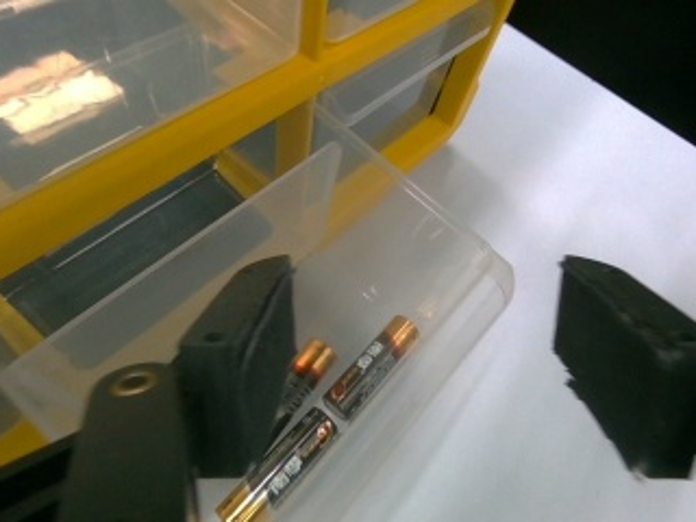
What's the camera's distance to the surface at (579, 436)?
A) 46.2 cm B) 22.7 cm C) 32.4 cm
B
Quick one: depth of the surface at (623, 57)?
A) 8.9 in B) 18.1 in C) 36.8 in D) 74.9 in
B
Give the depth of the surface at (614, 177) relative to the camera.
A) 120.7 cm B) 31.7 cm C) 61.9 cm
B
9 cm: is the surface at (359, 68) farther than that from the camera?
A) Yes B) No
A
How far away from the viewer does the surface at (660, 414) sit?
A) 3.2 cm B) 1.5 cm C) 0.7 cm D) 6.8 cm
D
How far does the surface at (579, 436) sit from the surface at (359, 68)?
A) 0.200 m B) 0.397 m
A
